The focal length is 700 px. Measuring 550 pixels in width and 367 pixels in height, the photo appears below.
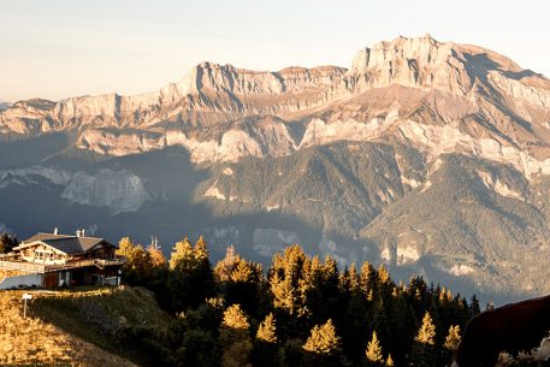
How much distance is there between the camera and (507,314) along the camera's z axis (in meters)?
22.5

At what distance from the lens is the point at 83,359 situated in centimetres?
5816

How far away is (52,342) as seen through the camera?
6124cm

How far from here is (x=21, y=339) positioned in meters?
61.5

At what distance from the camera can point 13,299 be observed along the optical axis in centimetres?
7554

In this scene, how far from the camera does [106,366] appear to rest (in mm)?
59291
